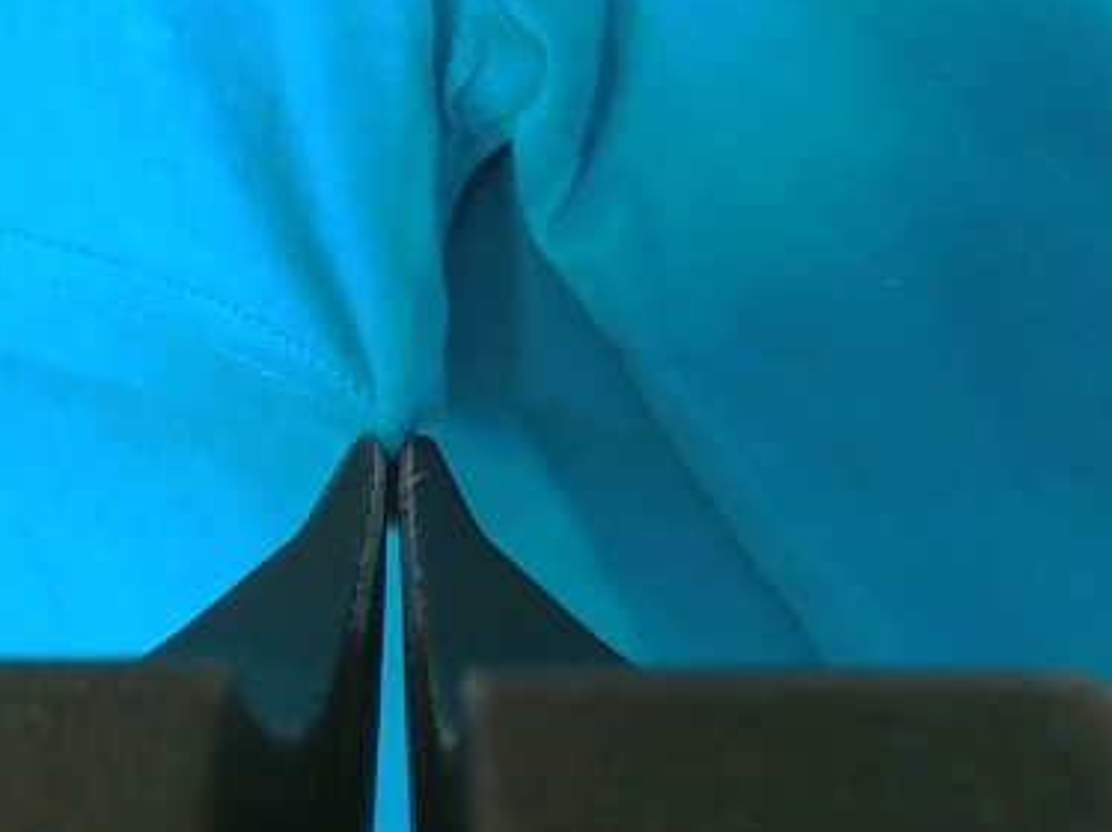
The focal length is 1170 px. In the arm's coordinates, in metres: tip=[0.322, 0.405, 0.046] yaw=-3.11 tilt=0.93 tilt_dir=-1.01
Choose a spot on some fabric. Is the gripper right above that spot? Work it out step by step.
Fabric: pixel (572, 34)
Where the gripper would land: (486, 432)
Gap right in the picture: about 0.018 m
Gap up in the picture: about 0.053 m
Picture right, in the arm's axes = (cos(yaw), sin(yaw)) = (cos(-3.11), sin(-3.11)) = (-1.000, -0.032)
Picture up, in the arm's axes = (-sin(yaw), cos(yaw)) = (0.032, -1.000)
Move = gap right * picture right + gap up * picture up = 0.018 * (-1.000, -0.032) + 0.053 * (0.032, -1.000) = (-0.016, -0.054) m
Goal = tip + move = (0.322, 0.405) + (-0.016, -0.054) = (0.306, 0.351) m
Distance to move = sqrt((-0.016)^2 + (-0.054)^2) = 0.056 m
Lined up (within 0.02 m)? 0.056 >= 0.02, so no
